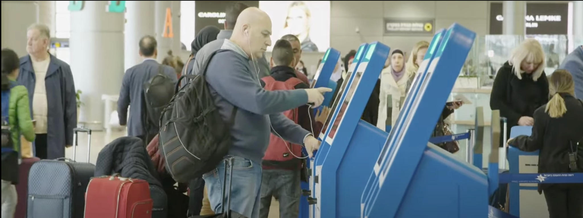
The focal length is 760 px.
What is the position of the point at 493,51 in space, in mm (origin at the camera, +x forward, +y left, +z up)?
(9477, -2517, 715)

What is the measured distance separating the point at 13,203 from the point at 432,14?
65.1 feet

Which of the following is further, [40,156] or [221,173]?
[40,156]

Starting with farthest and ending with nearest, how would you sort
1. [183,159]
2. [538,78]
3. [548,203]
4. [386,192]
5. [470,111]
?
1. [470,111]
2. [538,78]
3. [548,203]
4. [183,159]
5. [386,192]

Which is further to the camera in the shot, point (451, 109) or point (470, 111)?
point (470, 111)

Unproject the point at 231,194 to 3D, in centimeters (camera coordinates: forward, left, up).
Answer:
(289, 23, -32)

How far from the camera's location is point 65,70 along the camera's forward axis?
17.2 feet

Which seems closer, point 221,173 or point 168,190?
point 221,173

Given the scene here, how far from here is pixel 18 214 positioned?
4641mm

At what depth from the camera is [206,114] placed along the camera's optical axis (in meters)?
2.79

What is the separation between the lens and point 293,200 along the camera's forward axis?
421 cm

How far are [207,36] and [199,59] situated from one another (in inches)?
57.9

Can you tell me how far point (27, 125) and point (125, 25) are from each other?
12.9 meters

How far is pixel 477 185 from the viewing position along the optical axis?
239 cm

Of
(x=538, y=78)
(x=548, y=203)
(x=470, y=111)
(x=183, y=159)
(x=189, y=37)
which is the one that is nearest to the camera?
(x=183, y=159)

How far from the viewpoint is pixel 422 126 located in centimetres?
230

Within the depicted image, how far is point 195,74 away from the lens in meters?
3.13

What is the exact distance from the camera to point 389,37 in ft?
74.5

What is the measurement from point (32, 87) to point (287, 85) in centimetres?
193

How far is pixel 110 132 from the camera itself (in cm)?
1391

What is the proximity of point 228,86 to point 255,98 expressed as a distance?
0.12m

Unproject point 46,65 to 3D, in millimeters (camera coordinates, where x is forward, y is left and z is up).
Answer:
(5133, 1656, 297)

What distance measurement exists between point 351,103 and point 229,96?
502 millimetres
